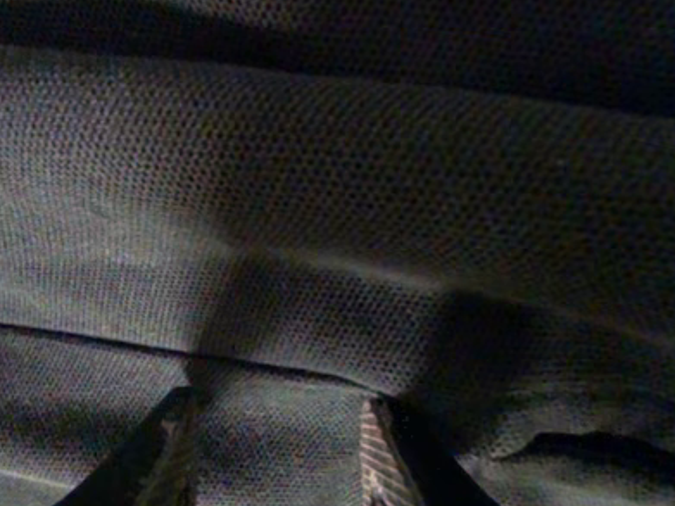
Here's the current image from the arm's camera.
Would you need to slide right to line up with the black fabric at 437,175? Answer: Yes
